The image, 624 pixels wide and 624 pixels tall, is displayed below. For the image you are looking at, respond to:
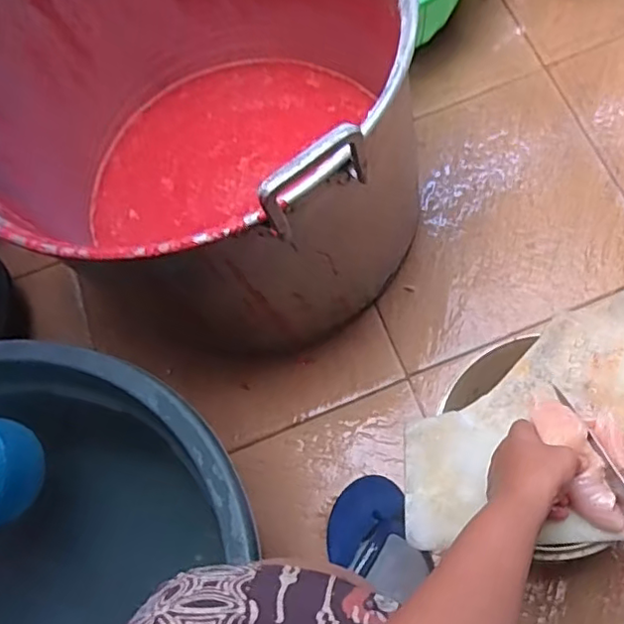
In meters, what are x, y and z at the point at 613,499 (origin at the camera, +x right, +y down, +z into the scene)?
(0.252, 0.156, 0.439)

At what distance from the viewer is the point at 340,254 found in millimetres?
715

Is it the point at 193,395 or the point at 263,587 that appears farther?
the point at 193,395

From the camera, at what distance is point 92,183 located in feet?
3.20

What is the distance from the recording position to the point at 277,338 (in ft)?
2.69

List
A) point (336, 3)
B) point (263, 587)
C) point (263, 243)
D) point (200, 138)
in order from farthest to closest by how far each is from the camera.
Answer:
1. point (200, 138)
2. point (336, 3)
3. point (263, 243)
4. point (263, 587)

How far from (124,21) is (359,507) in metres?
0.72

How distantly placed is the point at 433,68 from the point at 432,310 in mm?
407

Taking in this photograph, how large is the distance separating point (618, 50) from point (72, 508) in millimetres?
1046

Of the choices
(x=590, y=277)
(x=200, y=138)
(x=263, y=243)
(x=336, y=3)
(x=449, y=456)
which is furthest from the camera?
(x=200, y=138)

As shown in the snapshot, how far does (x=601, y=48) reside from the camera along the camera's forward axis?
963 mm

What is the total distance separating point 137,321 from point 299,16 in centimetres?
48.2

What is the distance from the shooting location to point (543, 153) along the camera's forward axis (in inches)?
35.54

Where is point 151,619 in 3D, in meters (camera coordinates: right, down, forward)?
(-0.083, 0.161, 0.306)

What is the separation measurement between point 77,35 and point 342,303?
0.48m

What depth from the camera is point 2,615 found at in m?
0.77

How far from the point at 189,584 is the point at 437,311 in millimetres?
579

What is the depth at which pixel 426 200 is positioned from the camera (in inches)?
35.32

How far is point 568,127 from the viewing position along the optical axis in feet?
3.00

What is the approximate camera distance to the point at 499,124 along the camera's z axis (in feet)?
3.11

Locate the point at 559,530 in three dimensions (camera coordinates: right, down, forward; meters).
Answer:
(0.216, 0.192, 0.467)

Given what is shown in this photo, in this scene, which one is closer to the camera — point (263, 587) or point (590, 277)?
point (263, 587)

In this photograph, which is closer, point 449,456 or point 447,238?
point 449,456
